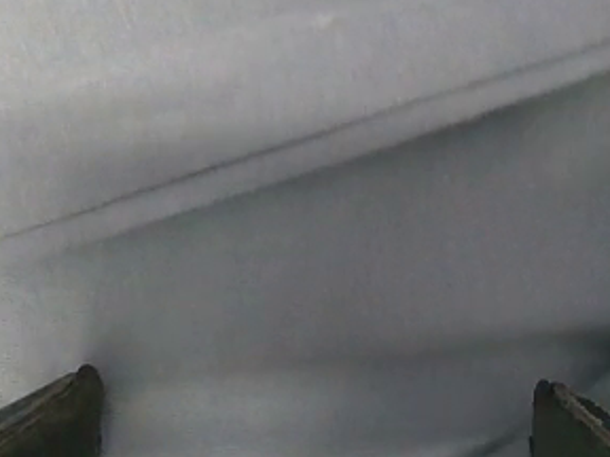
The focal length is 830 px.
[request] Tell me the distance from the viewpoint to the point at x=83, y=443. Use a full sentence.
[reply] The depth of the point at x=83, y=443 is 5.5 inches.
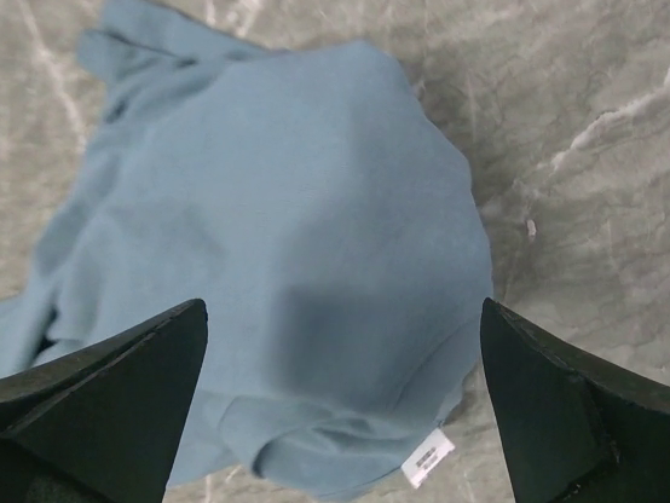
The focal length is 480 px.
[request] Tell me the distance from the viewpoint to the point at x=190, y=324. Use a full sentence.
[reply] The depth of the point at x=190, y=324 is 5.4 inches.
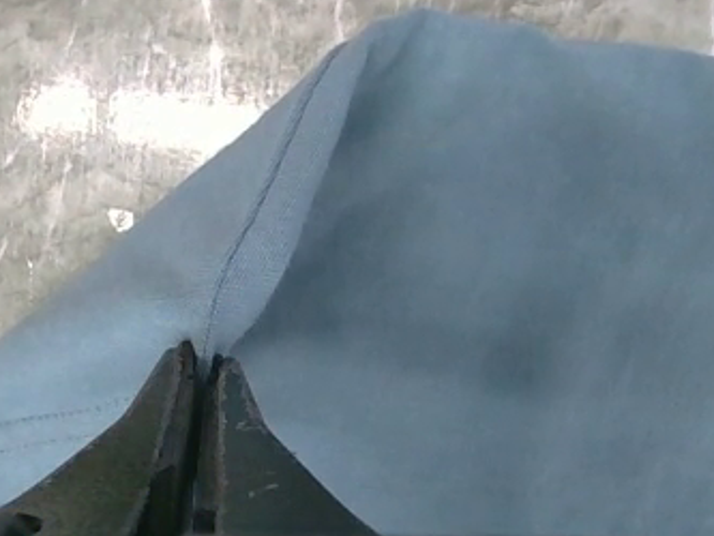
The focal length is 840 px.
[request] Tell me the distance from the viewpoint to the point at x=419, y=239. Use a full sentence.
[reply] The depth of the point at x=419, y=239 is 8.5 inches.
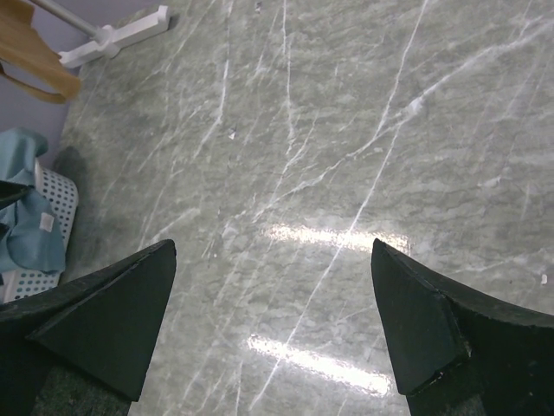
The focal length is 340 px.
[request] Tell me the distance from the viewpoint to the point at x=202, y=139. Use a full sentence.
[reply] The depth of the point at x=202, y=139 is 19.1 inches.
